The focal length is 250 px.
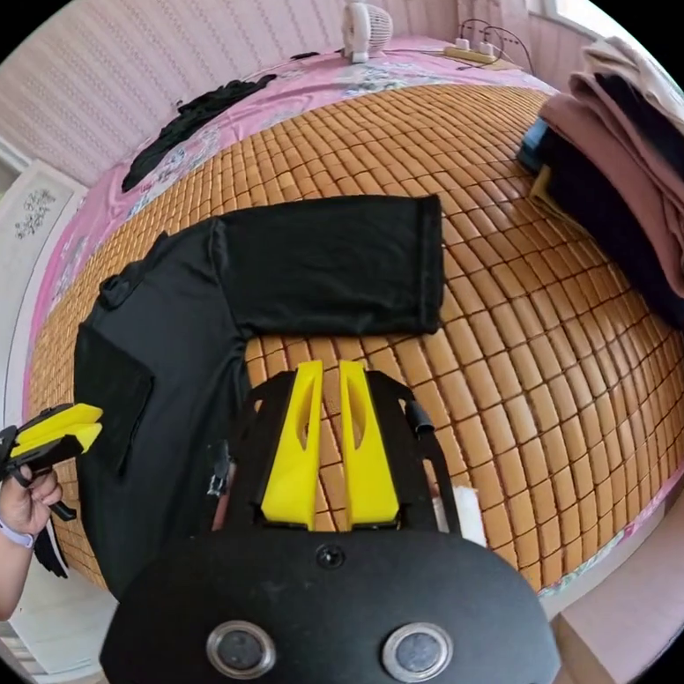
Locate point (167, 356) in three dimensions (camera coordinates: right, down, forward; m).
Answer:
(-0.240, 0.016, 0.289)

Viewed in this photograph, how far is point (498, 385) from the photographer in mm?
199

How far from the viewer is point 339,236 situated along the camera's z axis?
285 millimetres

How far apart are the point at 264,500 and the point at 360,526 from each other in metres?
0.026

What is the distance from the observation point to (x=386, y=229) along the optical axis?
0.273 metres

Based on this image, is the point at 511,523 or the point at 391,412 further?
the point at 511,523

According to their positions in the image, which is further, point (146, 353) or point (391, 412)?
point (146, 353)

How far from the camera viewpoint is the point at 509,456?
178 mm

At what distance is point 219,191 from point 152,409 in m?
0.395

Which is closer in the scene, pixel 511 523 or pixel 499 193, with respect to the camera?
pixel 511 523

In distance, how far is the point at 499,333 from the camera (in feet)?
0.699

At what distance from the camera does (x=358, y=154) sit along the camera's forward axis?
13.22 inches

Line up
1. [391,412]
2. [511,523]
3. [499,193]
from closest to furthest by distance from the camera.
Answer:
[391,412] < [511,523] < [499,193]

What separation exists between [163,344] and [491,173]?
1.740 ft

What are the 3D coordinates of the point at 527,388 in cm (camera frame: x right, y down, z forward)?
(17.3, 3.9, 19.2)

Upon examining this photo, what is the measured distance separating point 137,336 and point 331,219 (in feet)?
1.129

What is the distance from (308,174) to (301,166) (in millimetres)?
34

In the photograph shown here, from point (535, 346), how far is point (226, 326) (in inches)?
13.28

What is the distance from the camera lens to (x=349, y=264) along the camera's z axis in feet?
0.883

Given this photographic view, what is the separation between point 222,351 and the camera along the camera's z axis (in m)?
0.263

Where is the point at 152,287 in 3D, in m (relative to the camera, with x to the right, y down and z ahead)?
(-0.316, -0.098, 0.340)

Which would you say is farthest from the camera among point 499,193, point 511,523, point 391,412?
point 499,193

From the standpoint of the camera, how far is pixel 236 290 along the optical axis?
0.295 m
